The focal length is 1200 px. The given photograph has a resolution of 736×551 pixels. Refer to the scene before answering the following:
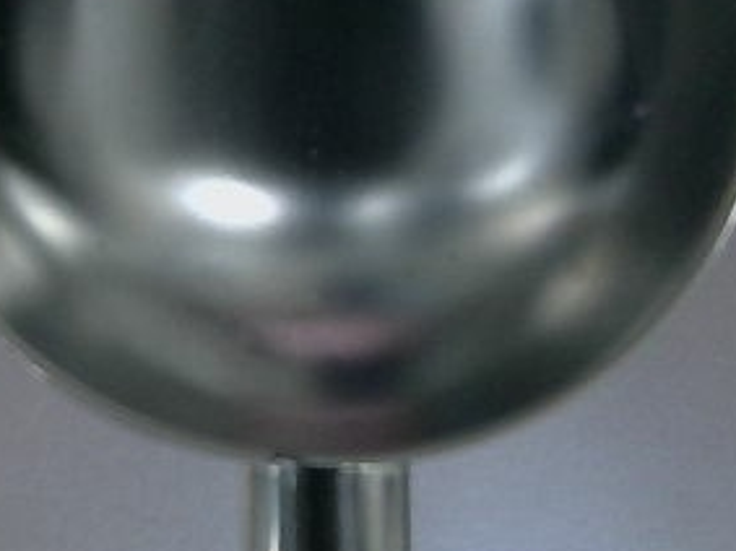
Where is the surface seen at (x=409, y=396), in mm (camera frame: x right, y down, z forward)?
(4, 12, 120)

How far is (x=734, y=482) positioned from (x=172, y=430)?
1.104ft

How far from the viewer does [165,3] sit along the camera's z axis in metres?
0.123

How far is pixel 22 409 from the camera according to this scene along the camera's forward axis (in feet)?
1.331

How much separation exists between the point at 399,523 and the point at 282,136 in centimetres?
4.0

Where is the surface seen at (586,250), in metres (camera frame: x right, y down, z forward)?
(0.022, -0.003, 0.126)

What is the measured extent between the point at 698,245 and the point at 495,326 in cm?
2.6

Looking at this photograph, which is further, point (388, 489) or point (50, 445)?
point (50, 445)

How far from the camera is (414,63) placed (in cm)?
12.5

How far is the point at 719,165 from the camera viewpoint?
0.446 ft

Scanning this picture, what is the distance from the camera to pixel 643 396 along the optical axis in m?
0.401

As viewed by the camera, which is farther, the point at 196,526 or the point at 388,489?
the point at 196,526

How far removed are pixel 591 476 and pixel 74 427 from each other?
0.576 ft

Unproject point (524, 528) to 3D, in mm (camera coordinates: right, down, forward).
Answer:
(53, 87, 432)

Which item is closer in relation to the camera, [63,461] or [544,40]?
[544,40]

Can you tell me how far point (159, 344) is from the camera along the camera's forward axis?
0.117m

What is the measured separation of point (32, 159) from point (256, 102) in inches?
0.93

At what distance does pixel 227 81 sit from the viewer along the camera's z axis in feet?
0.400

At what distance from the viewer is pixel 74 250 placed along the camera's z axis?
0.386 feet

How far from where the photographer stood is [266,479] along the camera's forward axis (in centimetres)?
10.8

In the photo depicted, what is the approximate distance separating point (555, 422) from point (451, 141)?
295 millimetres
